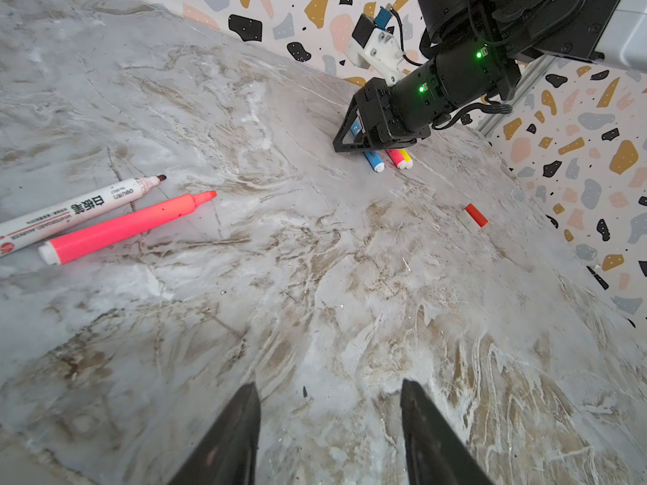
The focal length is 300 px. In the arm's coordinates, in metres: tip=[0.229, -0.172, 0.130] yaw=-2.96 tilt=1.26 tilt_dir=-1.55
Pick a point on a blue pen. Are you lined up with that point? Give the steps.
Blue pen: pixel (375, 160)
Going straight down, the gripper lands at: (233, 467)
Gap right in the image ≈ 0.123 m
Gap up in the image ≈ 0.337 m
Image right, in the arm's axes = (cos(yaw), sin(yaw)) = (cos(-2.96), sin(-2.96)) = (-0.984, -0.181)
Image up, in the arm's axes = (-sin(yaw), cos(yaw)) = (0.181, -0.984)
Move = gap right × image right + gap up × image up = 0.123 × (-0.984, -0.181) + 0.337 × (0.181, -0.984) = (-0.060, -0.354) m
Goal = tip + move = (0.229, -0.172) + (-0.060, -0.354) = (0.169, -0.526) m
Distance to move = √((-0.060)² + (-0.354)²) = 0.359 m
Lined up (within 0.02 m)? 0.359 ≥ 0.02, so no
